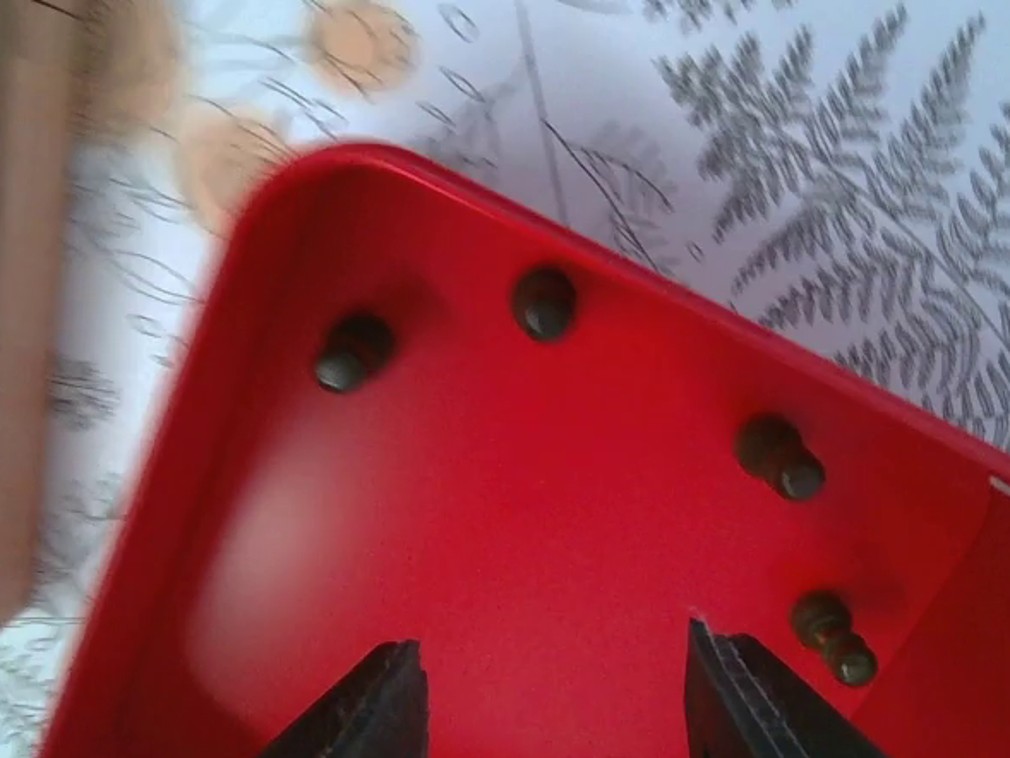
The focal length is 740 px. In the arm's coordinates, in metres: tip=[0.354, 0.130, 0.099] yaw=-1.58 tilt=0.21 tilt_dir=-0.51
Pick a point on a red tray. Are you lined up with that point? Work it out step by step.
Red tray: pixel (510, 498)
Spot straight below the gripper: (536, 465)
Gap right in the picture ≈ -0.007 m
Gap up in the picture ≈ -0.009 m
Picture right, in the arm's axes = (cos(yaw), sin(yaw)) = (cos(-1.58), sin(-1.58)) = (-0.009, -1.000)
Picture up, in the arm's axes = (-sin(yaw), cos(yaw)) = (1.000, -0.009)
Move = gap right × picture right + gap up × picture up = -0.007 × (-0.009, -1.000) + (-0.009) × (1.000, -0.009) = (-0.009, 0.007) m
New position = tip + move = (0.354, 0.130) + (-0.009, 0.007) = (0.345, 0.137) m
Length of the move = √((-0.009)² + 0.007²) = 0.011 m
Lined up (within 0.02 m)? 0.011 < 0.02, so yes
